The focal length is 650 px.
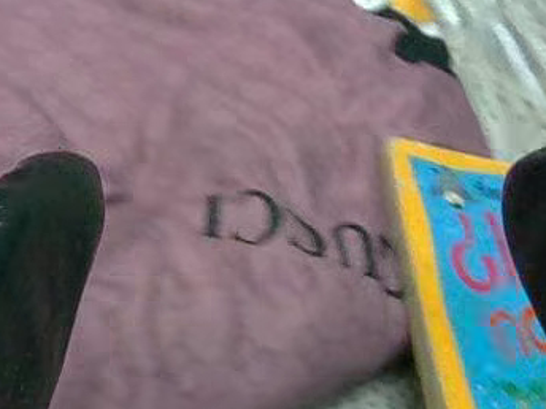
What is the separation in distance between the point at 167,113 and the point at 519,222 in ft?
0.74

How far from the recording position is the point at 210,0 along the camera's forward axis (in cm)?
40.8

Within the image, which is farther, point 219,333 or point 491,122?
point 491,122

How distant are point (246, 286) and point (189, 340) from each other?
0.092ft

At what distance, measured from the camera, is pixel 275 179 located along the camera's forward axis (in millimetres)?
261

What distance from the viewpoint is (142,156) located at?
11.66 inches

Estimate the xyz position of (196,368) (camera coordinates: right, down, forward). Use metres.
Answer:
(-0.024, 0.050, 0.200)

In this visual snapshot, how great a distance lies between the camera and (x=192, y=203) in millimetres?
244

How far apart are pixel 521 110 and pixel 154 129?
0.25 meters

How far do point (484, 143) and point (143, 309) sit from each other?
24.6cm

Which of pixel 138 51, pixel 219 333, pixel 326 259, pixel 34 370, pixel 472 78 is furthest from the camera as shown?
pixel 472 78

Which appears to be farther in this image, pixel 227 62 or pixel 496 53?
pixel 496 53

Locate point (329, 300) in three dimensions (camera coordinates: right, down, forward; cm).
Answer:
(2.0, 3.3, 23.0)

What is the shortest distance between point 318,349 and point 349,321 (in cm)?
1.7

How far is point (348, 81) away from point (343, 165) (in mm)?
96

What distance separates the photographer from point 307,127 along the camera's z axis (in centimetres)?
33.6

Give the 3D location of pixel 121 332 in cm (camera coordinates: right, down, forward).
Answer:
(-4.5, 3.8, 19.5)

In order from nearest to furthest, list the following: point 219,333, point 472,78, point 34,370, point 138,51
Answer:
point 34,370
point 219,333
point 138,51
point 472,78

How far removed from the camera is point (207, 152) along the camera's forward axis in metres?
0.27

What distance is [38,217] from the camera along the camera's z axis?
7.7 cm

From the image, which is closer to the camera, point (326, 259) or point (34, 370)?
point (34, 370)

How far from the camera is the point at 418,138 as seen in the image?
341 millimetres

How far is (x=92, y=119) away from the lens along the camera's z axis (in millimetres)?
321
